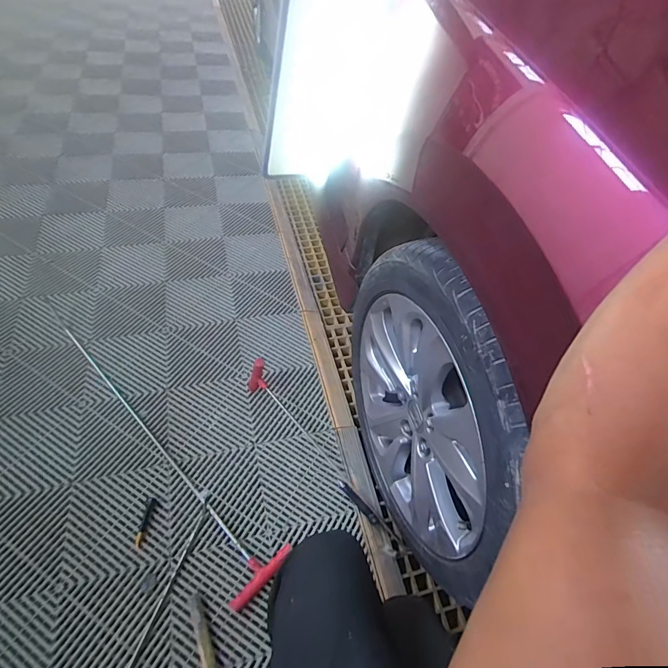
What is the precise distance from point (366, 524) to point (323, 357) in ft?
1.46

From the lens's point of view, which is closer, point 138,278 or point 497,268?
point 497,268

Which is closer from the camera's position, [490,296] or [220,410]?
[490,296]

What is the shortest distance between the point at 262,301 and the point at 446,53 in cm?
78.8

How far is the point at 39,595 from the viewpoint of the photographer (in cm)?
73.5

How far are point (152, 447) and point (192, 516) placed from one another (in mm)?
179

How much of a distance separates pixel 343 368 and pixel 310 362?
103 millimetres

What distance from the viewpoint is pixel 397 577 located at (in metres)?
0.82

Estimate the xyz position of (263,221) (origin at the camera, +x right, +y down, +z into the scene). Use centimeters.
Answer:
(-26.1, -41.8, 146.0)

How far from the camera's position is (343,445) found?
0.97 meters

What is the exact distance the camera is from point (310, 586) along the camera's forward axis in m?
0.56

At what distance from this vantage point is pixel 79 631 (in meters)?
0.74

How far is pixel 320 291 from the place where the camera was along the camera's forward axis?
1.31 metres

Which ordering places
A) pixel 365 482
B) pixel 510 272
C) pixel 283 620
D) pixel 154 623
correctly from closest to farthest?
pixel 510 272
pixel 283 620
pixel 154 623
pixel 365 482

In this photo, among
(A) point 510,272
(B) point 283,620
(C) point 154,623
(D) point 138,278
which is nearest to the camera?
(A) point 510,272

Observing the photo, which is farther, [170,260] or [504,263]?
[170,260]

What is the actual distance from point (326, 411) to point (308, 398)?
0.192ft

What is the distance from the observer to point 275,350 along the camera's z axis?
1.11 m

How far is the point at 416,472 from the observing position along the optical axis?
738 mm

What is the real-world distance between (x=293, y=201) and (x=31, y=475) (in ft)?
4.04

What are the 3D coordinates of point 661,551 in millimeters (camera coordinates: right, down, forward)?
(140, 93, 168)

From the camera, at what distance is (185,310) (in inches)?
45.31

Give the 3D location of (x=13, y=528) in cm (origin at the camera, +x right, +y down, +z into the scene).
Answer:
(-61.3, 37.2, 75.1)
